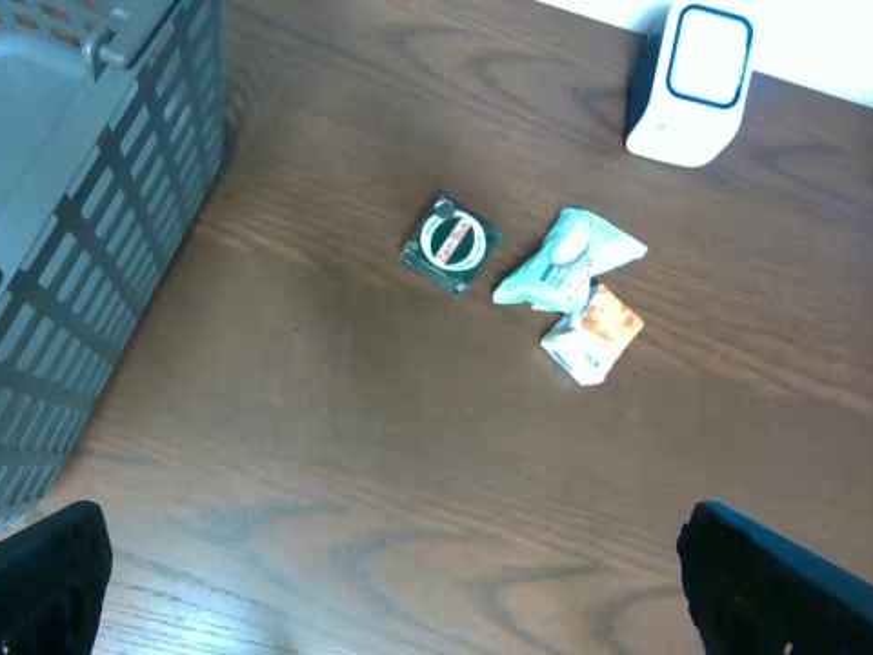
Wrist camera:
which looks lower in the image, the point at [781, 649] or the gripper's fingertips The point at [781, 649]
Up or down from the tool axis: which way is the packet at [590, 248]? Down
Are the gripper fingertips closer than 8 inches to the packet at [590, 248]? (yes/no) No
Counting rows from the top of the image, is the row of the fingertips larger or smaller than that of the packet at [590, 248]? Larger
